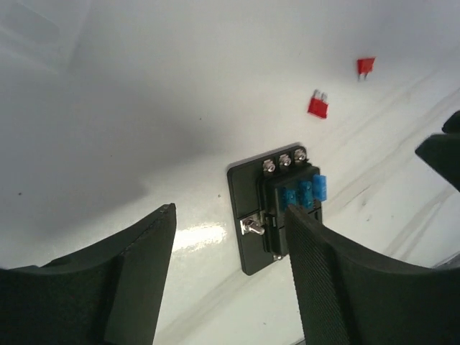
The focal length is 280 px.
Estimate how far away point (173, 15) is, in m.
0.15
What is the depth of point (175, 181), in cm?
17.1
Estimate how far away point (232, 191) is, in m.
0.19
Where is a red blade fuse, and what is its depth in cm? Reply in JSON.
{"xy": [318, 102], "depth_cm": 21.9}
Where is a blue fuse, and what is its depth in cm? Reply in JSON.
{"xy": [320, 194], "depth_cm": 20.4}
